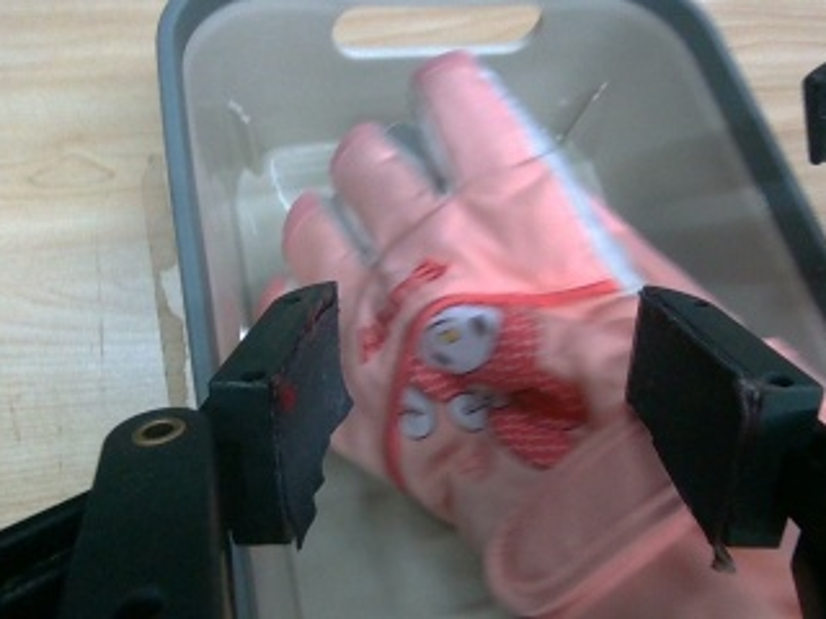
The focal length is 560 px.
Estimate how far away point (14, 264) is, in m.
0.209
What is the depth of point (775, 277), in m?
0.196
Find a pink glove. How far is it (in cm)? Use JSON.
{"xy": [491, 272], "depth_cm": 11.8}
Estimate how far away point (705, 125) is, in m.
0.217
